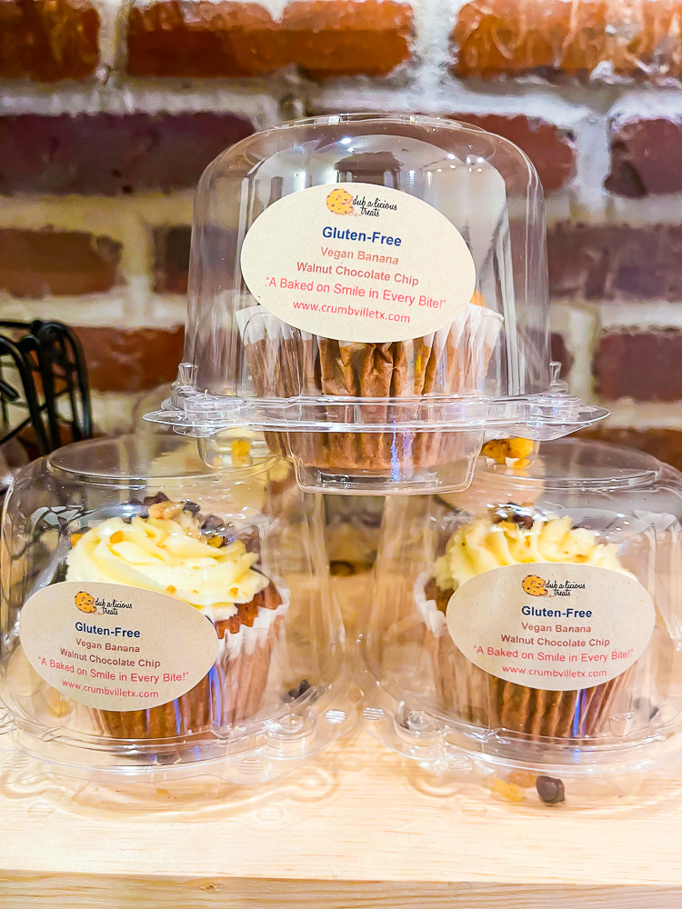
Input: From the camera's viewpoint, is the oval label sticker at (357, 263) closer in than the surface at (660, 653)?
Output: yes
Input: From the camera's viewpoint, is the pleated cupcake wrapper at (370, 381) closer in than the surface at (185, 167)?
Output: yes
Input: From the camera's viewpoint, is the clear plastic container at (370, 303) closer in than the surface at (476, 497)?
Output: yes
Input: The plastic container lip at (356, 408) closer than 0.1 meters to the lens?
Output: no
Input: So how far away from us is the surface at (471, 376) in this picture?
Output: 24.4 centimeters from the camera.
